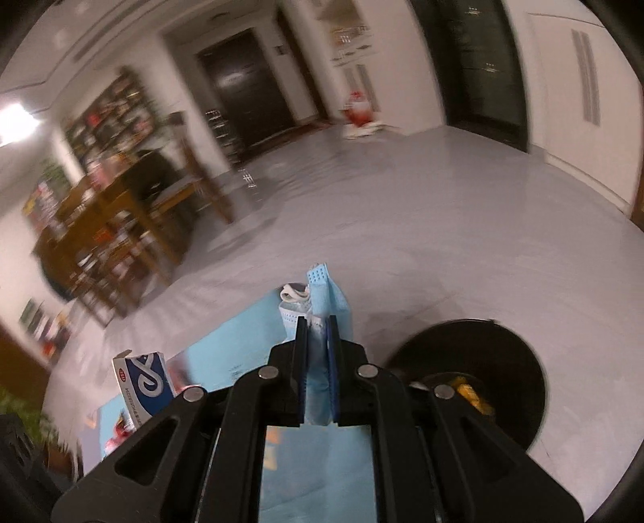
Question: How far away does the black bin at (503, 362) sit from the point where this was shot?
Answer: 9.3 inches

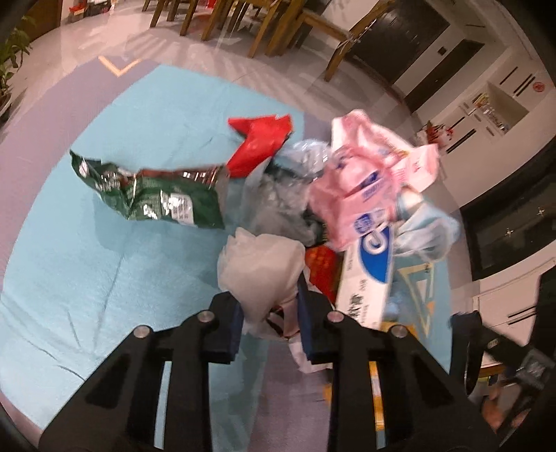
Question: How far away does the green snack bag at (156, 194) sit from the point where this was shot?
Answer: 5.1 inches

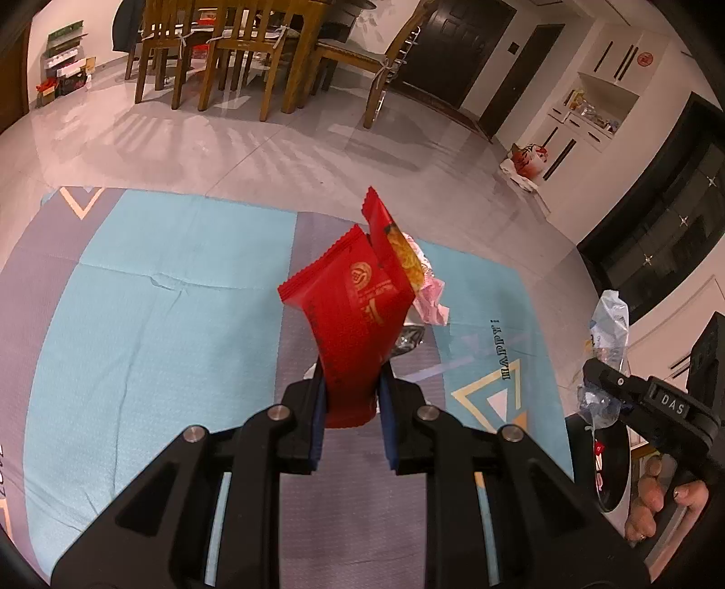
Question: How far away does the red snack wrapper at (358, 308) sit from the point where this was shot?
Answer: 3.3 inches

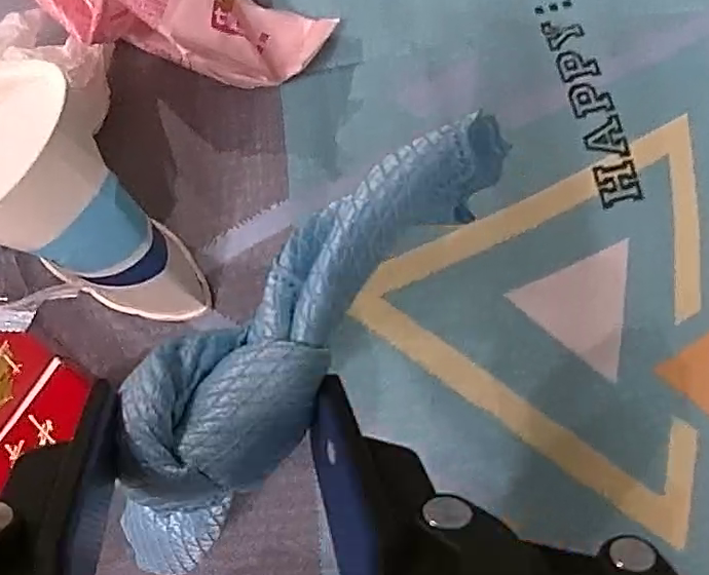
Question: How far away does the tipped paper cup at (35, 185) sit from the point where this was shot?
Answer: 5.3 inches

